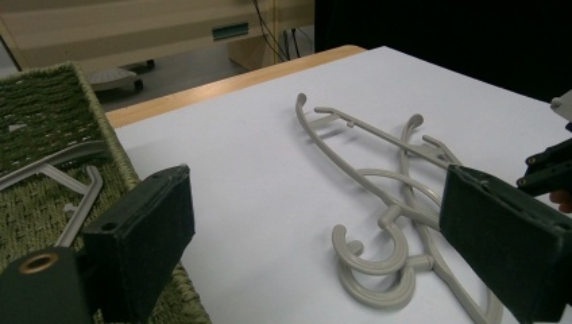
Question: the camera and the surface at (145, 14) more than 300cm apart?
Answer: Nope

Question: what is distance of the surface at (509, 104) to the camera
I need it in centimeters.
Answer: 47.9

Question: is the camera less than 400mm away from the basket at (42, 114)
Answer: Yep

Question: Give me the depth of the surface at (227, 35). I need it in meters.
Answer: 1.541

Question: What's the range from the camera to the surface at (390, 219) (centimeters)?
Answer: 26.9

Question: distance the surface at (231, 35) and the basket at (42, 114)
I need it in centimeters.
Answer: 139.4

